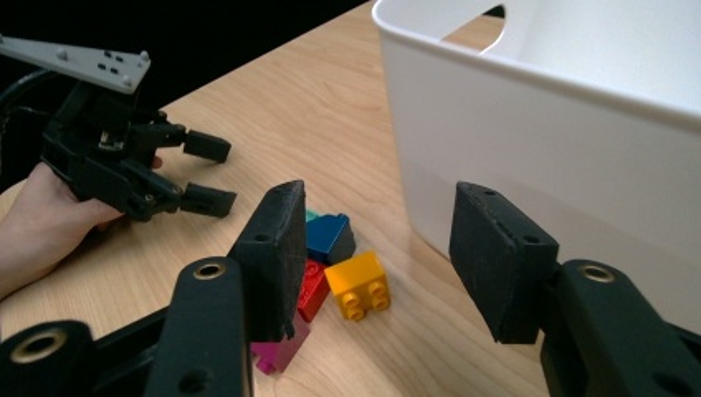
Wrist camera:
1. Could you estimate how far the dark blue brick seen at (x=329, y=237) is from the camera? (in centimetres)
about 22.6 cm
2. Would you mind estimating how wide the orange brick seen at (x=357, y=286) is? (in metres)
about 0.030 m
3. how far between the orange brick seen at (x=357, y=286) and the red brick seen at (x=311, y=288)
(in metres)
about 0.033 m
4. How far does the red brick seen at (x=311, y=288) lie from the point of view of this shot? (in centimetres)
about 21.8 cm
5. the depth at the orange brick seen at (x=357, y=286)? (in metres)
about 0.199 m
